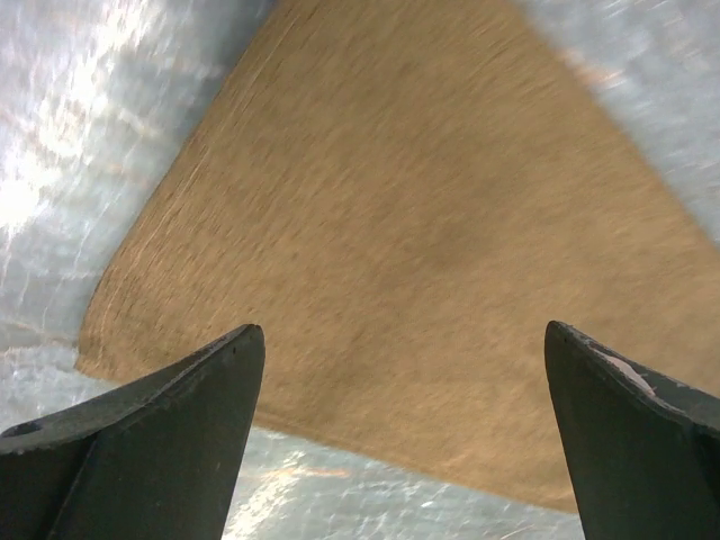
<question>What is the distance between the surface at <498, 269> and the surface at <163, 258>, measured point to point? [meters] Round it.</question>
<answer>Around 0.17 meters</answer>
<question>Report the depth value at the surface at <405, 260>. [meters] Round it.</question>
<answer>Around 0.25 meters</answer>
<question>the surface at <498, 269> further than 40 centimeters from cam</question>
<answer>Nope</answer>
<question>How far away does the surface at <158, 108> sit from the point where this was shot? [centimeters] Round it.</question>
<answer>Around 19 centimeters</answer>
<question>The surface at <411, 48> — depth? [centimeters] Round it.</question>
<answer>Around 20 centimeters</answer>
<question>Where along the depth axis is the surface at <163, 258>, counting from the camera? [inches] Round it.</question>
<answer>Around 8 inches</answer>
